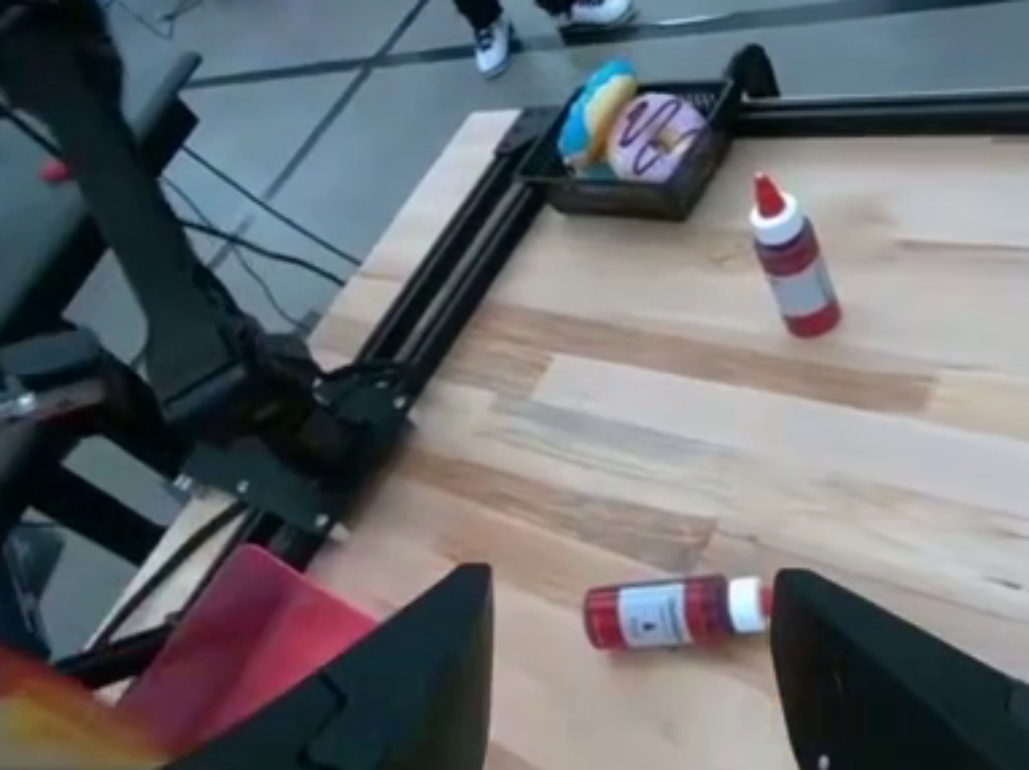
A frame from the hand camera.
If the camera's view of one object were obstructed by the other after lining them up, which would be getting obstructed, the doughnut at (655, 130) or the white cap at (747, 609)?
the doughnut
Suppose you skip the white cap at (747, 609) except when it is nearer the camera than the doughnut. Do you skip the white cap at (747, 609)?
no
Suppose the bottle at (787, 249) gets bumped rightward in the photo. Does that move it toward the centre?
no
